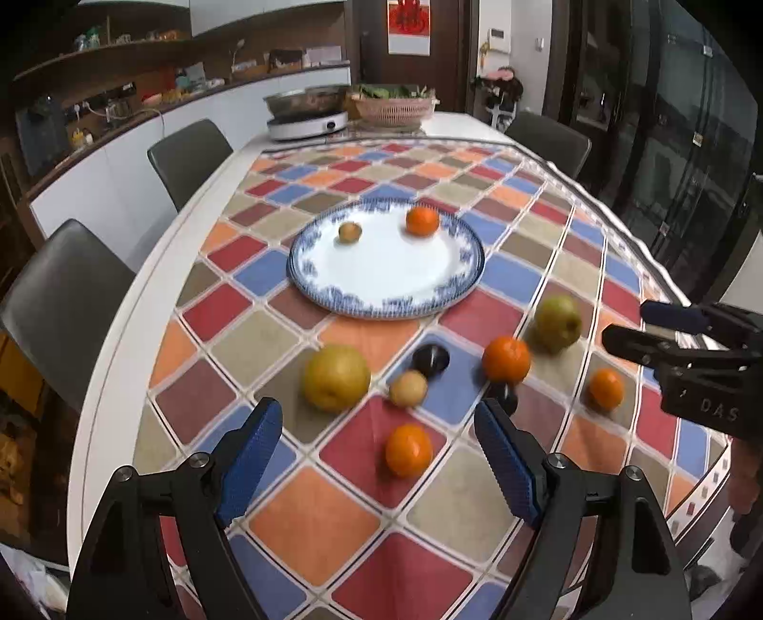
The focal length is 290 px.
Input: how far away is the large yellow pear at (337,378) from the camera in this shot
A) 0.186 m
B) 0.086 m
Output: A
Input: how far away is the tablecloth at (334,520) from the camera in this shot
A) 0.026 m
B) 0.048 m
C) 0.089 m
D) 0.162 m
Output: D
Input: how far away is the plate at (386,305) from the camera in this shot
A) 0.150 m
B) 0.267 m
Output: B
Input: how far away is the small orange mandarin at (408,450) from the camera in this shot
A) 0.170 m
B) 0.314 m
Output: A
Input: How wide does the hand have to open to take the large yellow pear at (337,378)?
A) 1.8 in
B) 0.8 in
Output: A
